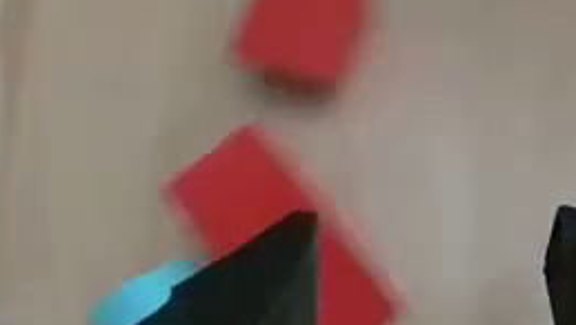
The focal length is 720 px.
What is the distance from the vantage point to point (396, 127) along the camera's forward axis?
20.6 cm

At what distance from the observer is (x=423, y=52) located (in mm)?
210

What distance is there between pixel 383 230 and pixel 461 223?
0.02 m

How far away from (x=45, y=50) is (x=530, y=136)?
0.15 metres

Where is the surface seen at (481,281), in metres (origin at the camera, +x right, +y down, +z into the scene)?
(0.052, 0.031, 0.189)

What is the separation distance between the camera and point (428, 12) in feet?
0.70

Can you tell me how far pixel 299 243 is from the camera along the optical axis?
0.304ft

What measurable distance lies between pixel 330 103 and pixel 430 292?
0.202ft

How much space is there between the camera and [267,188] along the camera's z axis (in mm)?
188

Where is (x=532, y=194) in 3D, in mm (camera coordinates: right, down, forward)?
(67, 9, 192)

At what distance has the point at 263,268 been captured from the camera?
0.09 meters

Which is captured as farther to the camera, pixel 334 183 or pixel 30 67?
pixel 30 67

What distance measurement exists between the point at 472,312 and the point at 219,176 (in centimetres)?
7.5

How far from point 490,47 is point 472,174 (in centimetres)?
3.9

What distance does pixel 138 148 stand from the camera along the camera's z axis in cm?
22.4

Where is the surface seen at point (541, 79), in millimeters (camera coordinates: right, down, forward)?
(73, -24, 200)

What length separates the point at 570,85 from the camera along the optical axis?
0.20 m

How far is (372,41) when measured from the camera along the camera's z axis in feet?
0.71

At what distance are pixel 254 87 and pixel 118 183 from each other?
49mm
